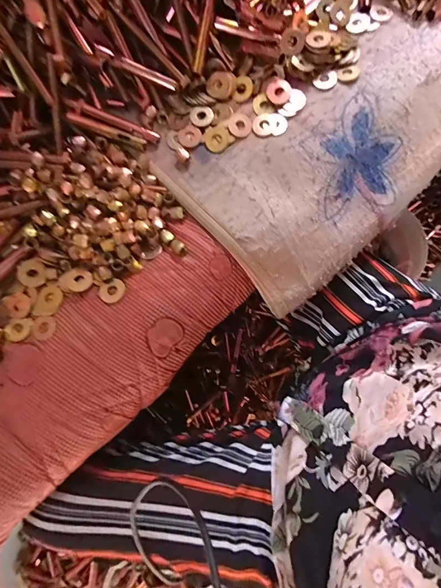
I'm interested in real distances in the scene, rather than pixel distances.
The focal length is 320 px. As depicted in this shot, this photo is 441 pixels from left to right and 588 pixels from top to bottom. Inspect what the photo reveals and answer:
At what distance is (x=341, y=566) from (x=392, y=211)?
32.5cm

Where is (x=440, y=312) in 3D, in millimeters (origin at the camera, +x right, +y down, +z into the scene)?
(245, 21, 358)

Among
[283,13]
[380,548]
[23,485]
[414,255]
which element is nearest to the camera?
[380,548]

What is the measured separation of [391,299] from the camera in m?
0.367

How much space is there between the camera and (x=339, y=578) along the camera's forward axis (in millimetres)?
205

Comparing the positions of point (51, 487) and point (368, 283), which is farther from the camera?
point (368, 283)

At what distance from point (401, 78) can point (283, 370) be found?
0.491 metres

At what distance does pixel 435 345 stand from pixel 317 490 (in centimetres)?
15.5

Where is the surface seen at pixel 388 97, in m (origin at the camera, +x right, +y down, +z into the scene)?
(0.174, -0.203, 0.331)

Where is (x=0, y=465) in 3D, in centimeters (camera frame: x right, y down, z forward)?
(-19.6, 15.2, 28.5)

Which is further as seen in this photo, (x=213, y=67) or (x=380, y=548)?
(x=213, y=67)

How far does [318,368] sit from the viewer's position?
38.5cm

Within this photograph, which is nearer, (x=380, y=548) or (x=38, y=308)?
(x=380, y=548)

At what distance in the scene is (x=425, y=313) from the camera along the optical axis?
0.360 metres

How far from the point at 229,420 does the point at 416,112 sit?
554 millimetres

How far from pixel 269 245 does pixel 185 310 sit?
104 millimetres

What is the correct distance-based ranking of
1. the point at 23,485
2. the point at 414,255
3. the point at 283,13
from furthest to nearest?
the point at 414,255, the point at 283,13, the point at 23,485

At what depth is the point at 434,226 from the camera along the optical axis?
805mm

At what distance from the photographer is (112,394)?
0.302m

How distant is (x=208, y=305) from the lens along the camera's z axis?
32.2 centimetres

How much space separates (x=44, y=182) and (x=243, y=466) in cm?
36.8

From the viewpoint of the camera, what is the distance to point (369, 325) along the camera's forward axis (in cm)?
36.7

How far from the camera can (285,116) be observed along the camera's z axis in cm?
33.5
